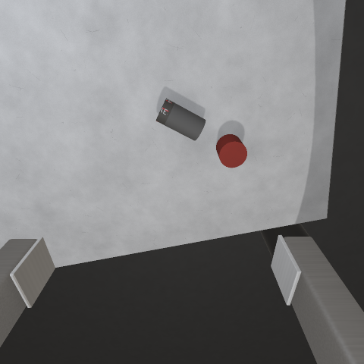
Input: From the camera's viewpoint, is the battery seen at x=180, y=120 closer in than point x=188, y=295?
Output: yes
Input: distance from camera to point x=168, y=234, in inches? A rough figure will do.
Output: 17 inches or so.
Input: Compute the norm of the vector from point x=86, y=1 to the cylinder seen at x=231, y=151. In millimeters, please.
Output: My estimate is 251 millimeters.
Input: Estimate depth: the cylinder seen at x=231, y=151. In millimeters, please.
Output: 320 millimeters.
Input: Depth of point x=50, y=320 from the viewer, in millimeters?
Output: 1658 millimeters, roughly.
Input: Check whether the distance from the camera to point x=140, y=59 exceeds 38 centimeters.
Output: no
